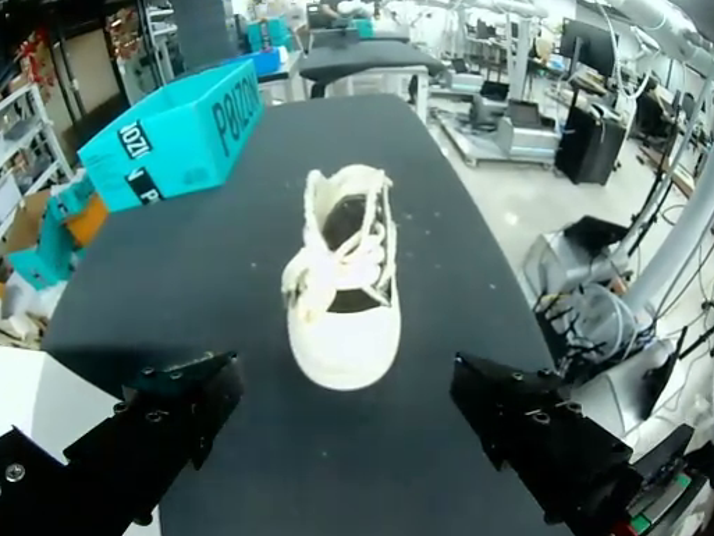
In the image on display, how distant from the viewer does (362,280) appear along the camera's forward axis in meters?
0.225

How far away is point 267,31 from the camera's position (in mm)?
1430

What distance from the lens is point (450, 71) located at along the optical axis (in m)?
2.595

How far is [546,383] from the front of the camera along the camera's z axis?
72 mm

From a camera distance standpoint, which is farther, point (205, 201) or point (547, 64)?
point (547, 64)

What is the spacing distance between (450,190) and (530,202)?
1.512 m

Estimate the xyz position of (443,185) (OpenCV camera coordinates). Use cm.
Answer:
(12.8, -12.1, 41.2)

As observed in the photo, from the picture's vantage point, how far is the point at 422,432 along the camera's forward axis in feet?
0.668

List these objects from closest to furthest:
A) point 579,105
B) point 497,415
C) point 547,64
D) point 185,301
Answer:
point 497,415 < point 185,301 < point 579,105 < point 547,64

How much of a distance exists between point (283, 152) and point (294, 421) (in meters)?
0.460

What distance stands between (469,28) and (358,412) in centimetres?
508.4

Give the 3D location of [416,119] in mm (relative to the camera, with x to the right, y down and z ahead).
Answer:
(137, -335, 595)

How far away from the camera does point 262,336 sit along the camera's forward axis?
0.267 metres

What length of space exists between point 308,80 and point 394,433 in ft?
4.818

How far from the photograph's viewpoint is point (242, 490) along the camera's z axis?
0.562 ft

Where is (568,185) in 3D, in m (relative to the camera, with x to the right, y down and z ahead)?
(1.558, -0.586, 1.691)

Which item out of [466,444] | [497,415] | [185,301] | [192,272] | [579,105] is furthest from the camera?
[579,105]

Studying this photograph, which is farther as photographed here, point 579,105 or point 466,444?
point 579,105

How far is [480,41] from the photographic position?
8.326 ft

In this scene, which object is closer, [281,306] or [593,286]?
[281,306]

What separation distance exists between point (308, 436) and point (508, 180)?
6.441 ft

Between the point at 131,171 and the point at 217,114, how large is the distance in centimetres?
18.8

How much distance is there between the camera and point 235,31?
1.313 meters
